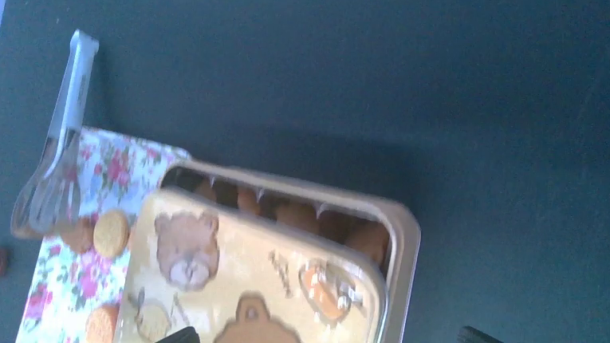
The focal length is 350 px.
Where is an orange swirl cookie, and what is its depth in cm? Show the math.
Pixel: (110, 233)
Edges: (111, 210), (111, 258)
Span in pixels = 258 − 210 = 48 px
True span ≈ 4.7 cm
Distance = focal length × true span ÷ span in pixels = 350 × 4.7 ÷ 48 = 34.3 cm
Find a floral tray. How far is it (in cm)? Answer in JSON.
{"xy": [77, 281], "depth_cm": 36.7}
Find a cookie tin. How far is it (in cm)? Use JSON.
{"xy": [234, 275], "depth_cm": 20.7}
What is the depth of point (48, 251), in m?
0.389
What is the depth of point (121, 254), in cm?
34.1
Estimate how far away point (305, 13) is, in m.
0.286
